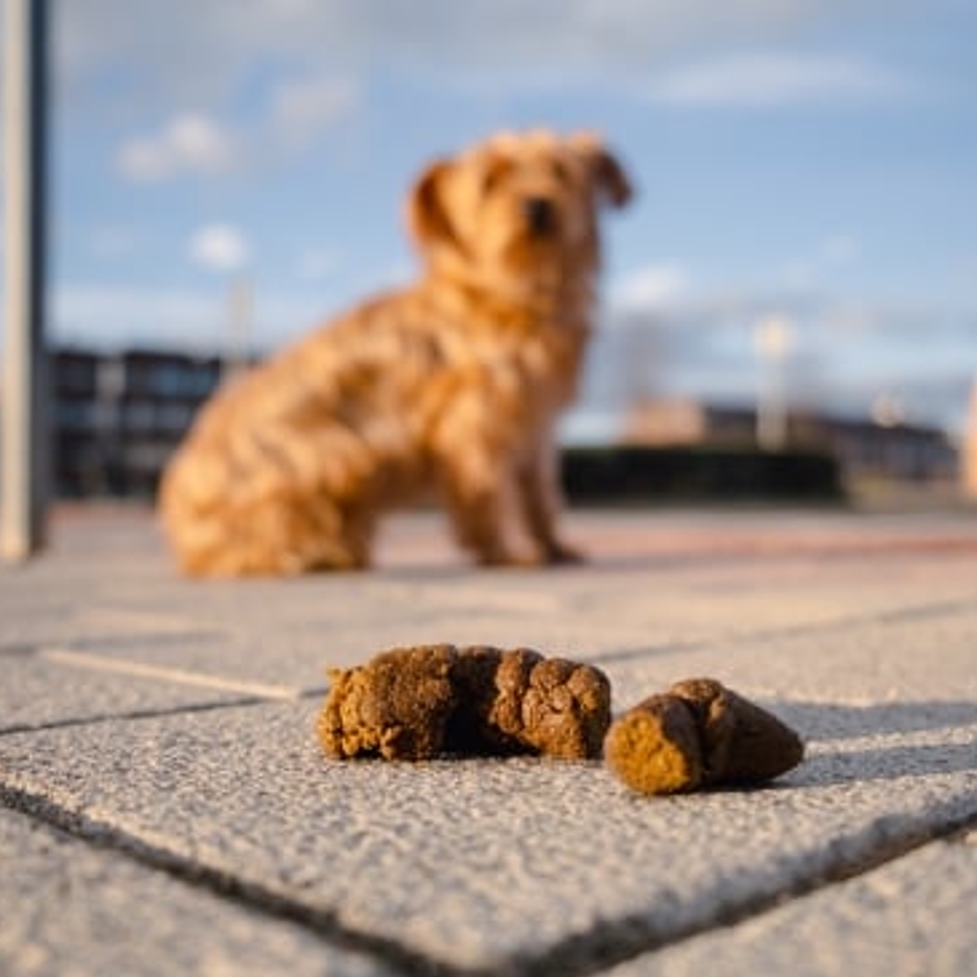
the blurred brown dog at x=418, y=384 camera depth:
1340mm
